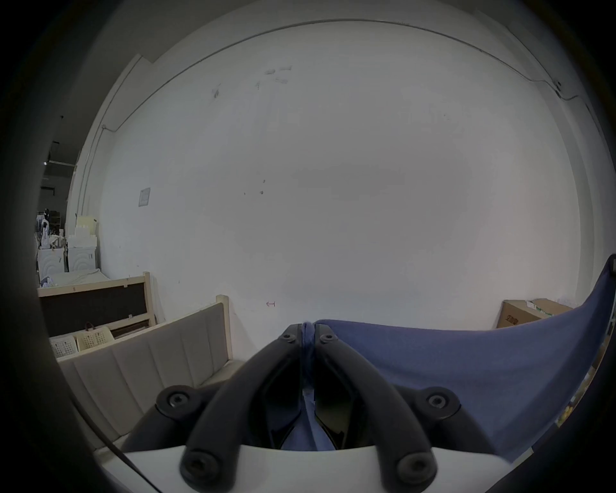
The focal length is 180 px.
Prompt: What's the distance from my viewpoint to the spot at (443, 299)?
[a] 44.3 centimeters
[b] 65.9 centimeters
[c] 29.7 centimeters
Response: b

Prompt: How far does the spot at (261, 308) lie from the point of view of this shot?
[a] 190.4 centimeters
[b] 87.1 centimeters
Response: b

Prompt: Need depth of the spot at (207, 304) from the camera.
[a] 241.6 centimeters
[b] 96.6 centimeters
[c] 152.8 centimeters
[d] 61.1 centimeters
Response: b

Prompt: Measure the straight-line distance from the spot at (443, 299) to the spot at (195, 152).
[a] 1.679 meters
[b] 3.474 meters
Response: a

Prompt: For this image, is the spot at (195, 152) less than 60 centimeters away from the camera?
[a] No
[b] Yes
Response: a

